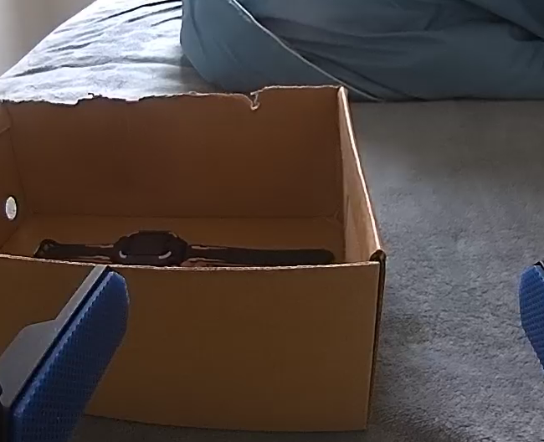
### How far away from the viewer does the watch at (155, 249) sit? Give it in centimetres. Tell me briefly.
Looks like 37 centimeters.

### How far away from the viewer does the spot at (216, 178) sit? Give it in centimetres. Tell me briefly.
Looks like 40 centimeters.

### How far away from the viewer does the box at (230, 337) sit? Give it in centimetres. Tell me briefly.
Looks like 20 centimeters.

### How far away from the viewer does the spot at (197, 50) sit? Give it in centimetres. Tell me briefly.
Looks like 72 centimeters.

